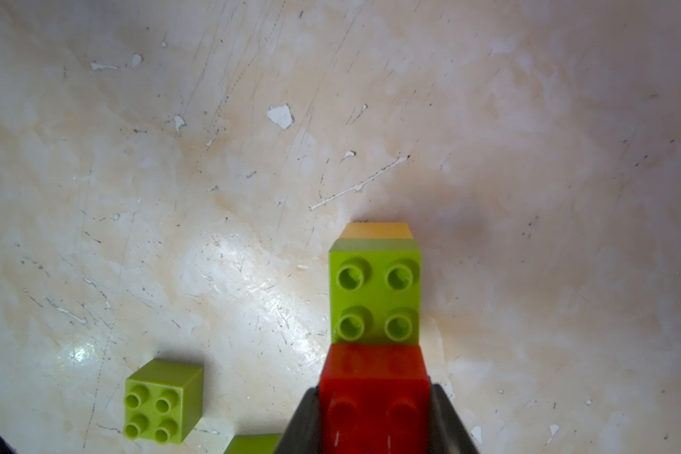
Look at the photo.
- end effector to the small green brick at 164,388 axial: 4.3 cm
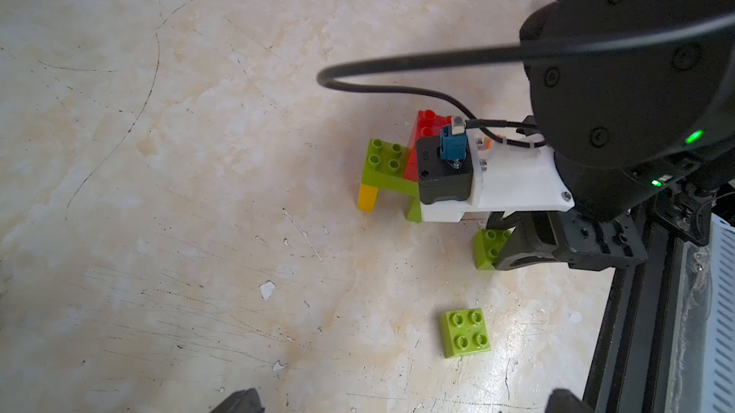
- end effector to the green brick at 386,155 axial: 18.8 cm
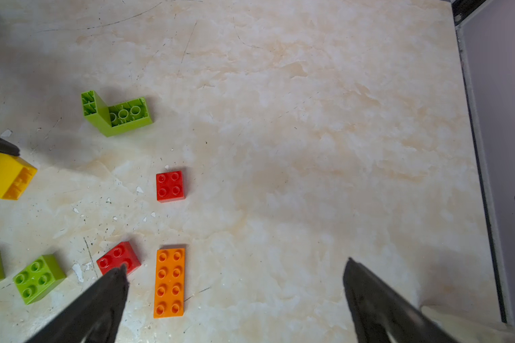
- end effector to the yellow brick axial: 11.5 cm
